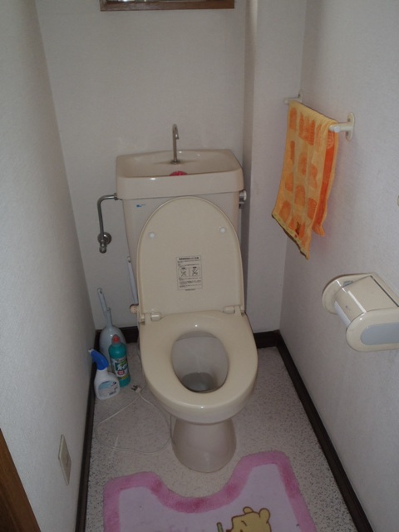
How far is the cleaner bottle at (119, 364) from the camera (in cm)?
177.5
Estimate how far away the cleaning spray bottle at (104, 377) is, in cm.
172.5
